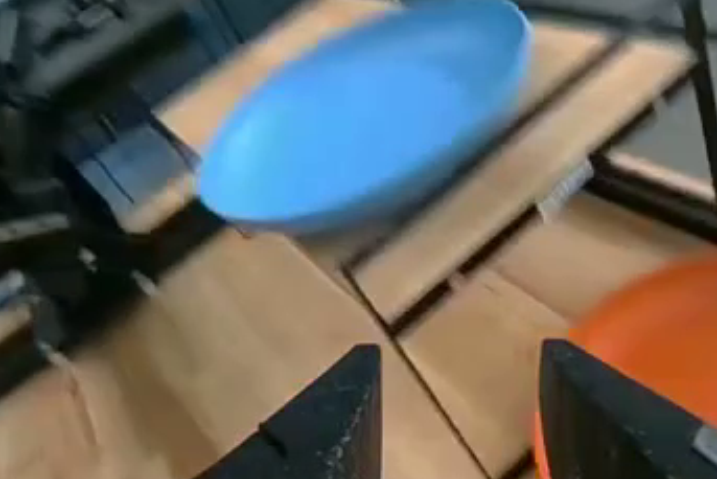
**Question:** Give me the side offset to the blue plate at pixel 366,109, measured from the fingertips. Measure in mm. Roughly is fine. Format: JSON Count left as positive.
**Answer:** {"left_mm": 29}

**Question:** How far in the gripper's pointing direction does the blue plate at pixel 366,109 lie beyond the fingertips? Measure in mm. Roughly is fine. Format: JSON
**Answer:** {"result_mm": 291}

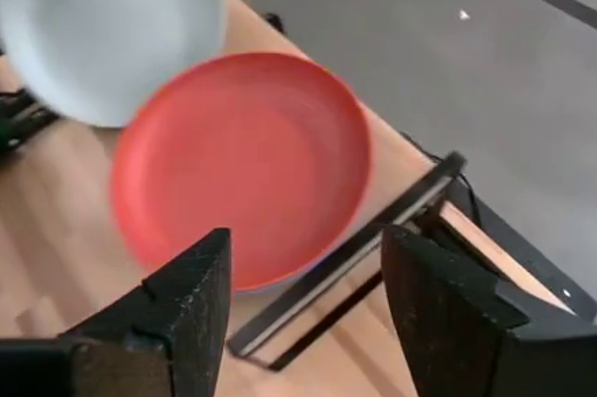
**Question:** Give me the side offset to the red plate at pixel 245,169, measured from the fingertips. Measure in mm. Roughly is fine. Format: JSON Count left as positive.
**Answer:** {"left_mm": 27}

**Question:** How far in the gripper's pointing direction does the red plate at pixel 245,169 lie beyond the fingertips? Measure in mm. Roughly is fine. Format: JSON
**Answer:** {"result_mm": 225}

